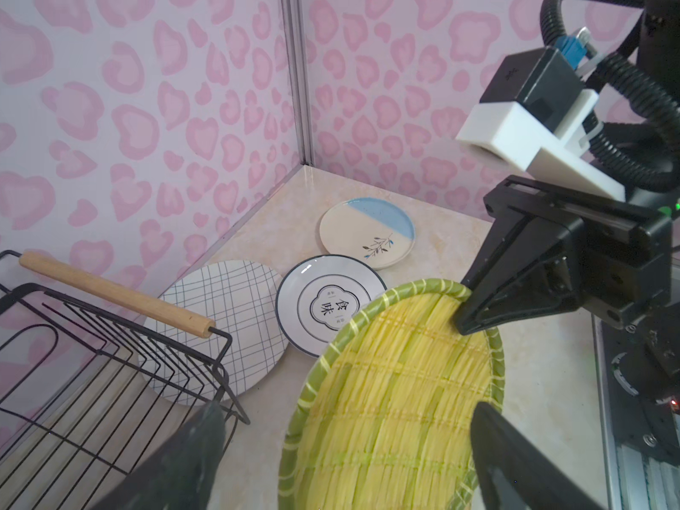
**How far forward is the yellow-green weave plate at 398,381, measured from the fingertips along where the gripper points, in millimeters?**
~67 millimeters

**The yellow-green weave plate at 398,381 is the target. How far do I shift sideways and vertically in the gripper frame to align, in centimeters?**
right: 3.7 centimeters, down: 6.1 centimeters

